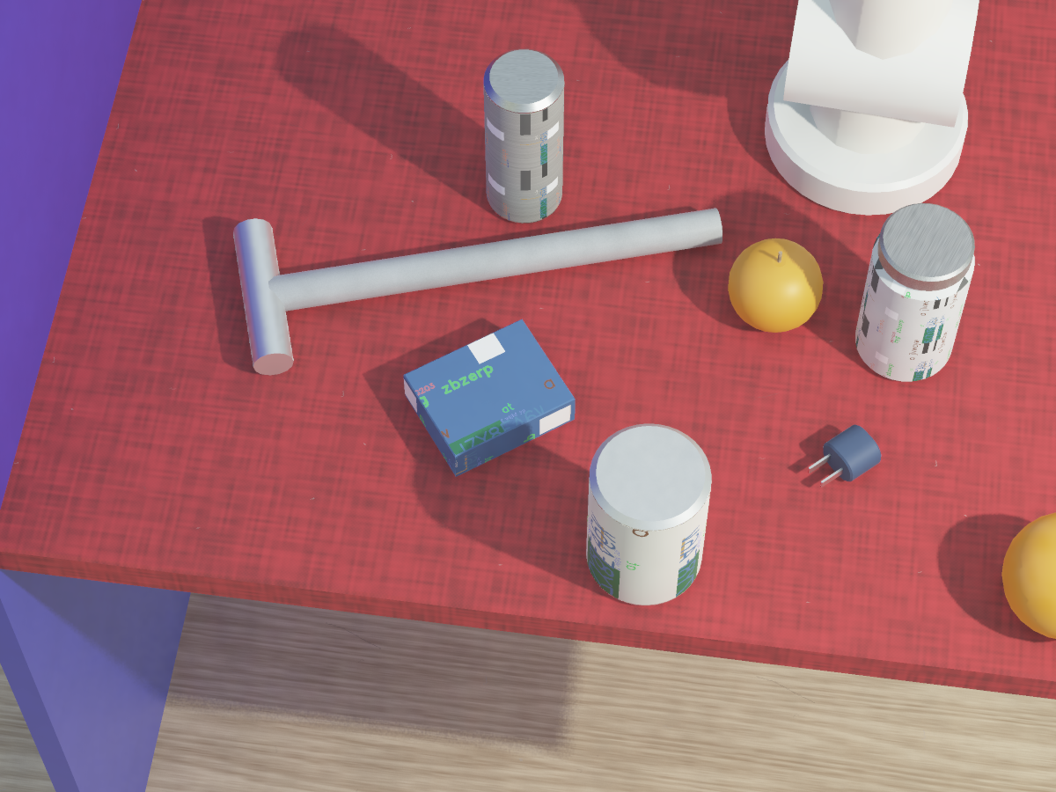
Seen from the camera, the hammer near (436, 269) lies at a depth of 1.69 meters.
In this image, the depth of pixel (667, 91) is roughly 1.80 meters.
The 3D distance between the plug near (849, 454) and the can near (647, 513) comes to 0.18 meters.
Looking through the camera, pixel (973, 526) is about 1.62 meters away.
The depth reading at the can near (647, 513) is 1.50 meters.
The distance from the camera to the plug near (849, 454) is 1.62 meters.
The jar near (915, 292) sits 1.58 meters from the camera.
